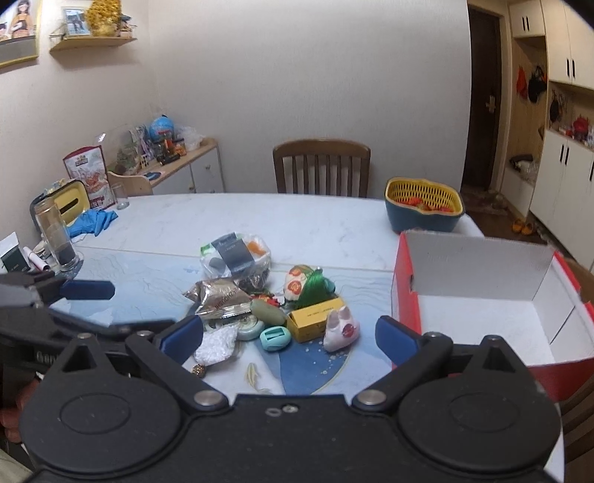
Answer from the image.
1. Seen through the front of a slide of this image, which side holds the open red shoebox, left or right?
right
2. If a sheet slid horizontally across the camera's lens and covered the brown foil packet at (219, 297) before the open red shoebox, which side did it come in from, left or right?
left
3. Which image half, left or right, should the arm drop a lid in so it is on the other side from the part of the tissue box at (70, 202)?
right
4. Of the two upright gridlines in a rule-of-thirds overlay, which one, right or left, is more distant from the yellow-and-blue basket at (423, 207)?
left
